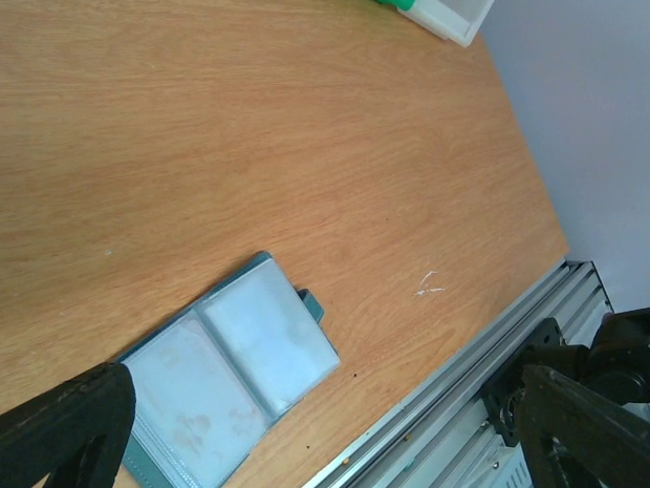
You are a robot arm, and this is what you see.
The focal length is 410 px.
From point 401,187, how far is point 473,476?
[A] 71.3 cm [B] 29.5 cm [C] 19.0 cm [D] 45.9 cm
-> [B]
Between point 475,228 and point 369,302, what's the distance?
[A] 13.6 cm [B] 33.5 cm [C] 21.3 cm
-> [C]
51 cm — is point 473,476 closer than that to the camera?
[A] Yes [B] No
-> [A]
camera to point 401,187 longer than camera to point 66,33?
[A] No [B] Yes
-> [B]
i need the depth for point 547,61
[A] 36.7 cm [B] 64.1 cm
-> [B]
